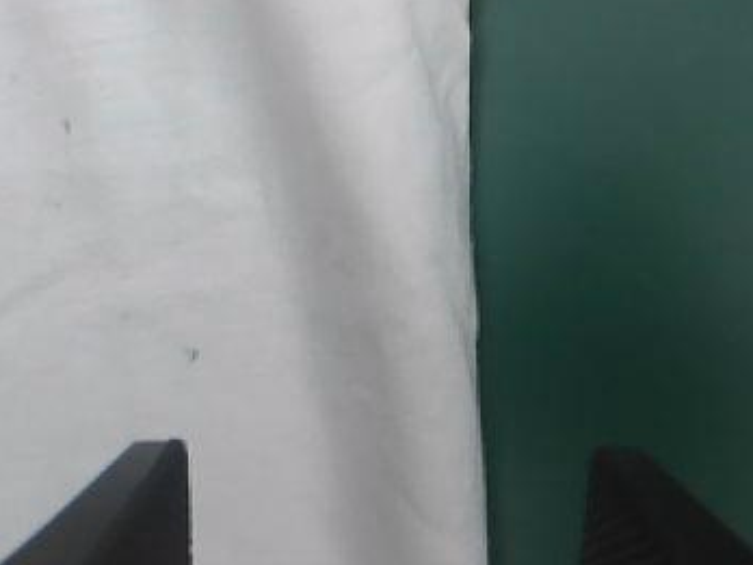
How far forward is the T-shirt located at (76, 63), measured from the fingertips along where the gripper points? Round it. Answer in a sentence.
The axial distance from the jaws to the T-shirt located at (76, 63) is 0.12 meters.
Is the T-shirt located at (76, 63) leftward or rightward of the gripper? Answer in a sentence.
Aligning the TCP with the T-shirt located at (76, 63) requires a shift to the left.
